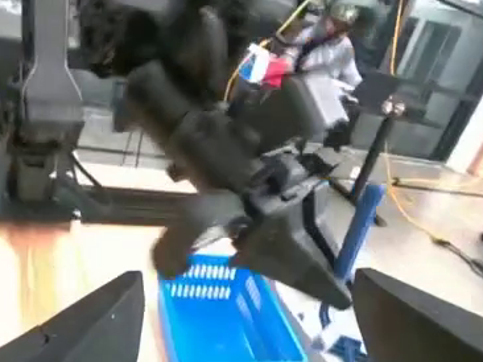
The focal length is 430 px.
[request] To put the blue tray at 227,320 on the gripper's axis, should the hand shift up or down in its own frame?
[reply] Down.
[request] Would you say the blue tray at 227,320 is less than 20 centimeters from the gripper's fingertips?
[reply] No.
